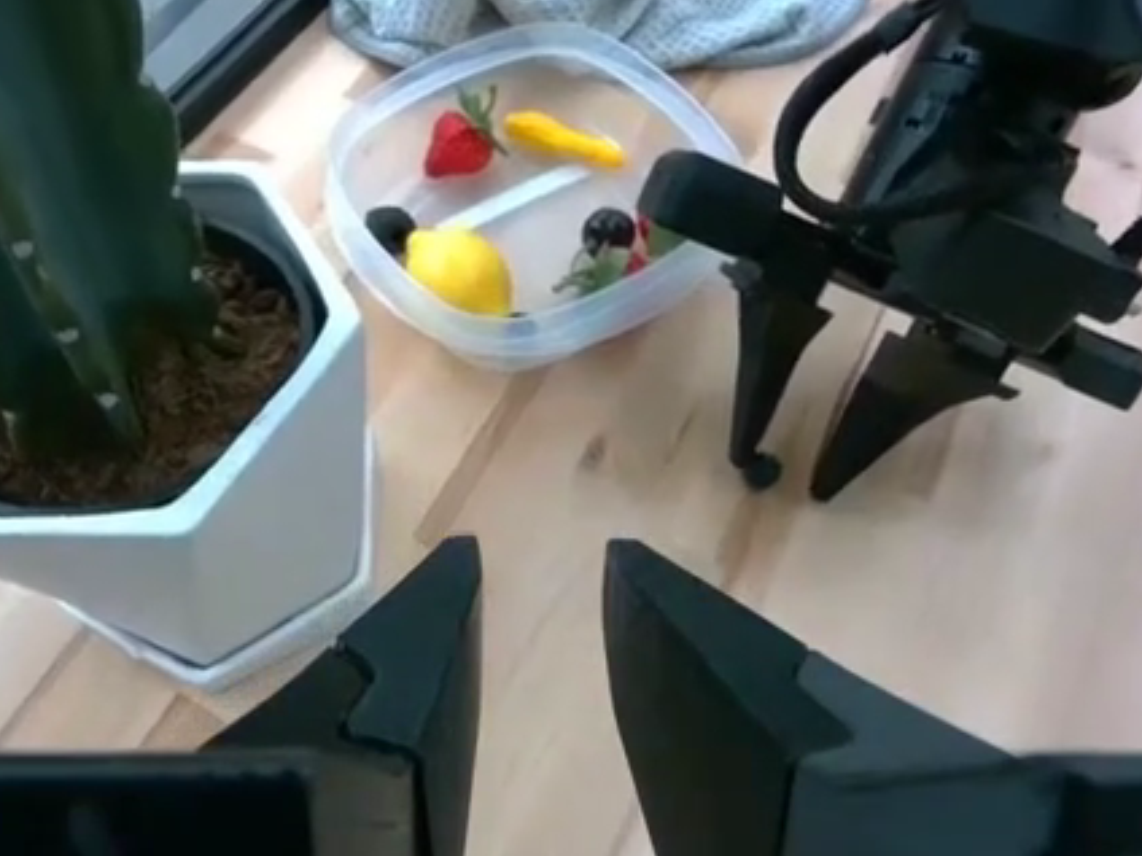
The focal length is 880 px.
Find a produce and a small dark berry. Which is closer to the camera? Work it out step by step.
Produce: pixel (537, 130), depth ≈ 46.6 cm
Small dark berry: pixel (391, 224), depth ≈ 42.2 cm
Comparison: 42.2 < 46.6
Closer: small dark berry
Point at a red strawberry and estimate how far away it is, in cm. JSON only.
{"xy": [464, 144], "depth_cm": 45.9}
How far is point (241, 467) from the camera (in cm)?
23.6
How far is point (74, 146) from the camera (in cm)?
17.6
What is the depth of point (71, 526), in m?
0.232
